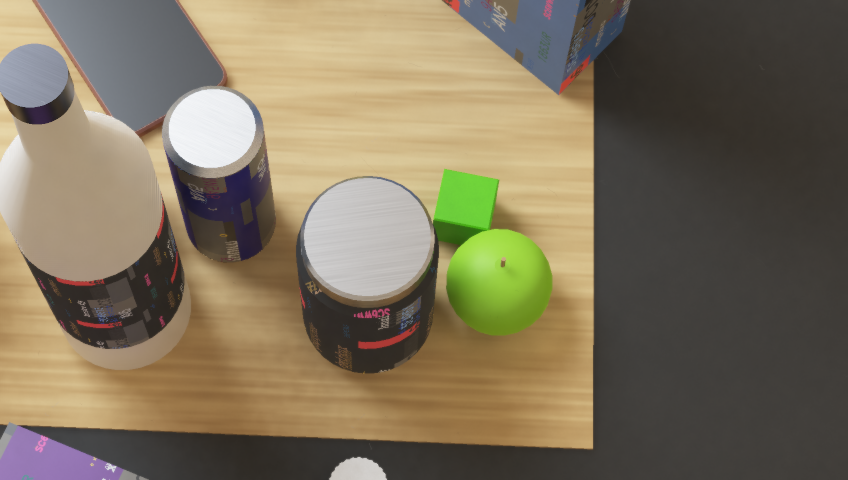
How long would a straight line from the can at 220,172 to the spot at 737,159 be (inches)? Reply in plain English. roughly 13.2 inches
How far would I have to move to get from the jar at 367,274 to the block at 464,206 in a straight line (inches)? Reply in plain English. Roughly 5.2 inches.
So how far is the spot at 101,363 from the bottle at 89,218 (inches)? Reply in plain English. Around 7.9 inches, point to point.
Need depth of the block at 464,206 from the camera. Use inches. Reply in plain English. Estimated at 40.3 inches.
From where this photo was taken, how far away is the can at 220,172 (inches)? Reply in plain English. 36.2 inches from the camera.
